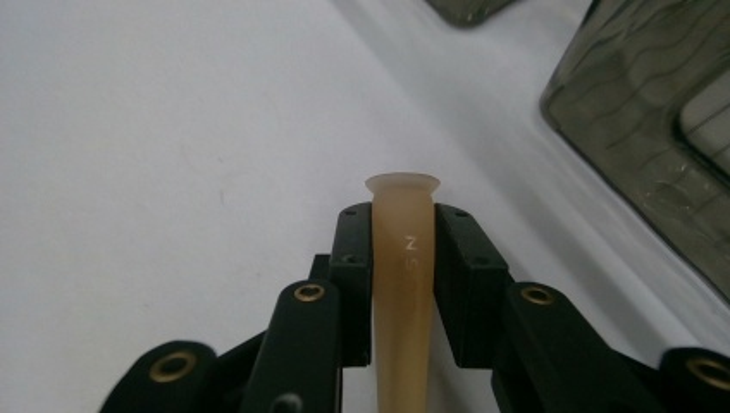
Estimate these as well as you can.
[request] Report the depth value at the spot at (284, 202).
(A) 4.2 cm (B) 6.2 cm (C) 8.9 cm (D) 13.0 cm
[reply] D
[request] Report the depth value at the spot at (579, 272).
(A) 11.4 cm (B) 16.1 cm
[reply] A
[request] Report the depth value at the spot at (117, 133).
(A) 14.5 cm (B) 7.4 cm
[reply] A
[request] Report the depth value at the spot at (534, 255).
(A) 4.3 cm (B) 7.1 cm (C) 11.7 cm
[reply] C
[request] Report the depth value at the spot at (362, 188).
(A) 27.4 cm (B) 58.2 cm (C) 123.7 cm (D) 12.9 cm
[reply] D
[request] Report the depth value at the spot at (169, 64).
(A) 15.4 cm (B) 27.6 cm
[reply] A
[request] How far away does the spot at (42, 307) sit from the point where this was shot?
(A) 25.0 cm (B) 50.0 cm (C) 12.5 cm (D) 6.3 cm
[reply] C
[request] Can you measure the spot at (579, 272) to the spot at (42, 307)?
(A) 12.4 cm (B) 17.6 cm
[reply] B
